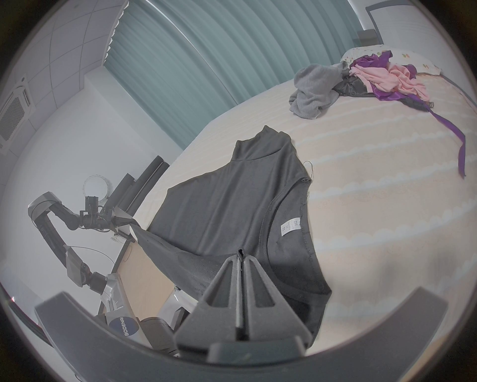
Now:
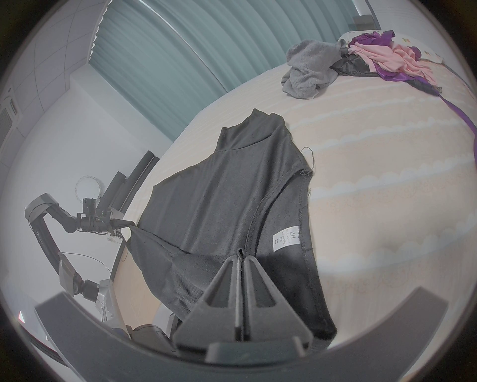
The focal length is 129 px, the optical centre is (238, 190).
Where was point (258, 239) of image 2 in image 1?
[269, 229]
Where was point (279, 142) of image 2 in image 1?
[286, 156]
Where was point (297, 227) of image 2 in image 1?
[298, 218]
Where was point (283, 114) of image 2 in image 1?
[290, 132]
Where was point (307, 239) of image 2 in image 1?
[306, 226]
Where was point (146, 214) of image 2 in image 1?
[161, 214]
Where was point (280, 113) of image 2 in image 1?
[288, 131]
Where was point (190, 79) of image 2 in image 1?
[202, 90]
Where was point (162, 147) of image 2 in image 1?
[172, 153]
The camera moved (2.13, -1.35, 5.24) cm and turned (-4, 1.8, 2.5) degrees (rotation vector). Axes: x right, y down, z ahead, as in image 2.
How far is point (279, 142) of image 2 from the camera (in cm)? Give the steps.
Same point in image 1: (286, 156)
Lens distortion: small
Without the rotation = (286, 156) rotated by (4, -1.8, -2.5) degrees = (281, 145)
Parallax in y = 145 - 142 = 3 px, too small to triangulate
Depth ≈ 20.1 cm
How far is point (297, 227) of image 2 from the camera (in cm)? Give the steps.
Same point in image 1: (298, 218)
Lens distortion: too large to triangulate
Depth ≈ 12.1 cm
